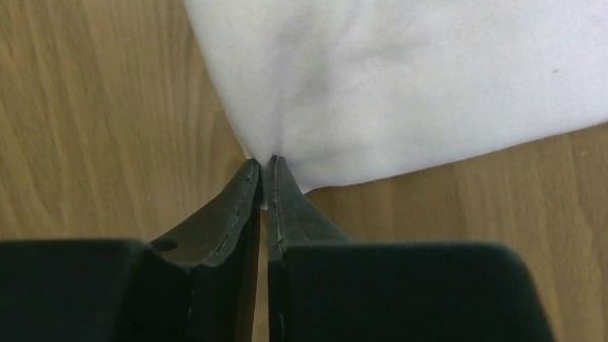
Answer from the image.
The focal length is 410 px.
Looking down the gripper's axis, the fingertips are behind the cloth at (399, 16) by 3.5 centimetres.
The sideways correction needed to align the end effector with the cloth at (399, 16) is 4.6 centimetres right.
